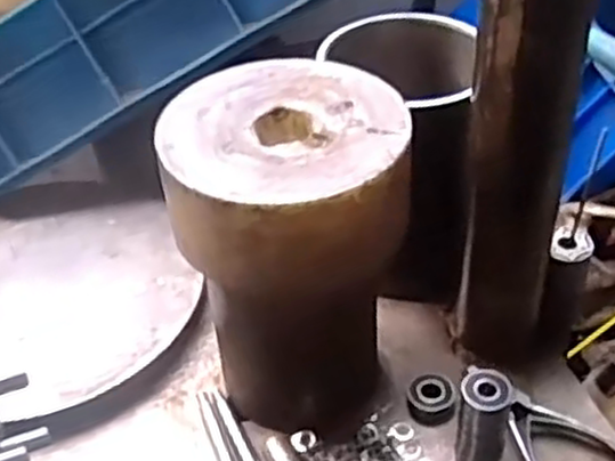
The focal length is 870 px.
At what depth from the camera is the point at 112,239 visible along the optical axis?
2.397 feet

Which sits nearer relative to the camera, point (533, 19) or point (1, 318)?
point (533, 19)

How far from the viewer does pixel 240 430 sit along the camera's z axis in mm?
599

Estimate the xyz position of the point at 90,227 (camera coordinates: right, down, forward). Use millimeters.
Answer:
(-184, -2, 746)

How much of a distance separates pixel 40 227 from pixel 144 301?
5.64 inches

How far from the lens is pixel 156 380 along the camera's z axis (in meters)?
0.64

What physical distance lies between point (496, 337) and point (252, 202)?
265mm

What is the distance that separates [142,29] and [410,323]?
33.3 centimetres

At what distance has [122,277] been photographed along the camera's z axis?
695 mm

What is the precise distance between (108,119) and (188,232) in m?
0.29

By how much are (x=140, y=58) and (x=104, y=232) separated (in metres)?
0.15

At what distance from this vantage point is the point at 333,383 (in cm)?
60.5

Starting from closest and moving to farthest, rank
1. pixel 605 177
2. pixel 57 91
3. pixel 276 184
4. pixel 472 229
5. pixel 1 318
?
pixel 276 184
pixel 472 229
pixel 1 318
pixel 57 91
pixel 605 177

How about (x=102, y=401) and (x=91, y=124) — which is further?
(x=91, y=124)

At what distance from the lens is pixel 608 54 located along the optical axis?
740mm

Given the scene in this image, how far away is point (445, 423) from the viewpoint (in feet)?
1.97

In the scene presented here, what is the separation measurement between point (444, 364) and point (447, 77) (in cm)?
22.3

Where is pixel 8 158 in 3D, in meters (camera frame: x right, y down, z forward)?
(-0.257, -0.062, 0.755)

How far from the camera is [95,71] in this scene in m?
0.74

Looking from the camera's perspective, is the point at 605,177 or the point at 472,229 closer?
the point at 472,229

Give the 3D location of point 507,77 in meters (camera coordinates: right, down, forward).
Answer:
(0.115, -0.088, 0.493)

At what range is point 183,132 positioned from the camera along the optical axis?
0.50 m

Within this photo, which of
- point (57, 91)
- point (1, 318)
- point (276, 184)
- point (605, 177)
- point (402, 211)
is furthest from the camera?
point (605, 177)
